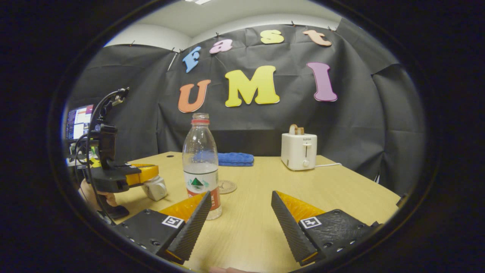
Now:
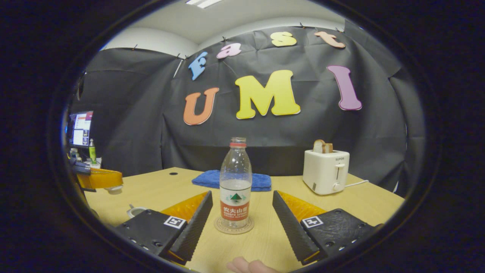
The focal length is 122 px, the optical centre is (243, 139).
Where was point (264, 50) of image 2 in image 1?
[253, 47]
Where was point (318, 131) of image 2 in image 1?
[294, 117]
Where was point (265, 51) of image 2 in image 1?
[254, 48]
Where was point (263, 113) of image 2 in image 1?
[248, 102]
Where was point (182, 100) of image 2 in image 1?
[176, 91]
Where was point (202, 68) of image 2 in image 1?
[195, 62]
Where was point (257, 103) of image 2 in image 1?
[243, 93]
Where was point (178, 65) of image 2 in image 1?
[173, 58]
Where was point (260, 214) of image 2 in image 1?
[241, 179]
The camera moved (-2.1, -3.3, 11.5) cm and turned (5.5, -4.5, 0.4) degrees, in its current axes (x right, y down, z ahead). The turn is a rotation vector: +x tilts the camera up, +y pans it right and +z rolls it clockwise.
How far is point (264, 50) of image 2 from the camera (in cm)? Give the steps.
Match in image 1: (253, 47)
Lens distortion: too large to triangulate
Depth by eye ≈ 64.2 cm
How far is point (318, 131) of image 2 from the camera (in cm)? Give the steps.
Match in image 1: (294, 117)
Lens distortion: too large to triangulate
Depth by eye ≈ 49.4 cm
